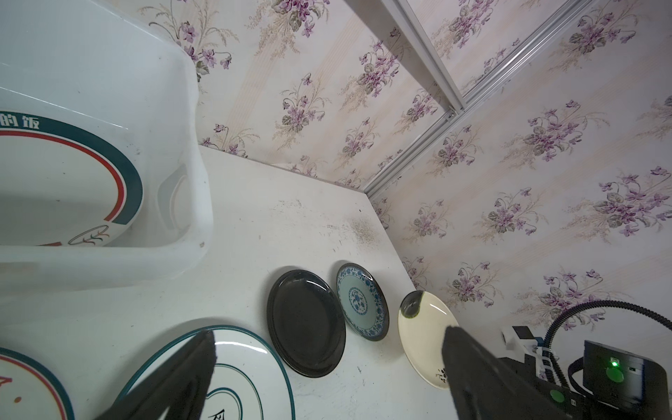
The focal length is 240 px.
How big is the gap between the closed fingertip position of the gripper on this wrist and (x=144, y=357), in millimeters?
247

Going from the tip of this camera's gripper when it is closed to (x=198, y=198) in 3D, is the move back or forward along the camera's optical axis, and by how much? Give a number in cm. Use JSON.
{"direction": "forward", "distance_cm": 11.0}

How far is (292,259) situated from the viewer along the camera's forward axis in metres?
0.440

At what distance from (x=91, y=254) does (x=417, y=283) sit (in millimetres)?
801

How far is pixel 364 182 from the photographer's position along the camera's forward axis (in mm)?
878

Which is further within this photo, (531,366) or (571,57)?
(571,57)

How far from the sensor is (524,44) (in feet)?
2.059

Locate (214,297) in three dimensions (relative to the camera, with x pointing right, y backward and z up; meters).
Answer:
(-0.154, -0.309, -0.111)

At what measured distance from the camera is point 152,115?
0.344 metres

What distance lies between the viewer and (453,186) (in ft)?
2.424

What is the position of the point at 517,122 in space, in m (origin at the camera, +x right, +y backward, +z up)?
(0.513, -0.645, 0.218)

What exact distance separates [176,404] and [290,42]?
49.4 cm

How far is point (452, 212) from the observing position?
73.4 cm

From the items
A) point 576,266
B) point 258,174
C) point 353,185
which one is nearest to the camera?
point 258,174

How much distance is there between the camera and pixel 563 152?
1.911 feet

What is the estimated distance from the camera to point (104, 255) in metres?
0.139

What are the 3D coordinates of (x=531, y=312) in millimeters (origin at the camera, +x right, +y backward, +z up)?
(505, -593, -248)

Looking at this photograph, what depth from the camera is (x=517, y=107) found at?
64.8 cm

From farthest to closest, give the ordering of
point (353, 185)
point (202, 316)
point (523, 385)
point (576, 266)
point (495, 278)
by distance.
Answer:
point (353, 185) > point (495, 278) > point (576, 266) > point (202, 316) > point (523, 385)

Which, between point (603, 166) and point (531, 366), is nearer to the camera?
point (531, 366)

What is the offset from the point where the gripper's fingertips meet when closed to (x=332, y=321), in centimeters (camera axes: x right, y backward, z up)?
(0.3, -31.1, -13.3)

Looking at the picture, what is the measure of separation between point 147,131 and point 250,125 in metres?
0.193

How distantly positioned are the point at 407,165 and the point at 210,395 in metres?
0.779

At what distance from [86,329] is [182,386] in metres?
0.237

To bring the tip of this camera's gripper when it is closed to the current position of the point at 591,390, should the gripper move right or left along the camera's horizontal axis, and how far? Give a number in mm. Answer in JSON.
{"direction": "right", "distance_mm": 349}

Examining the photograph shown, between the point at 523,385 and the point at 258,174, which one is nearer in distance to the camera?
the point at 523,385

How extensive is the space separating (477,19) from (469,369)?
2.318 feet
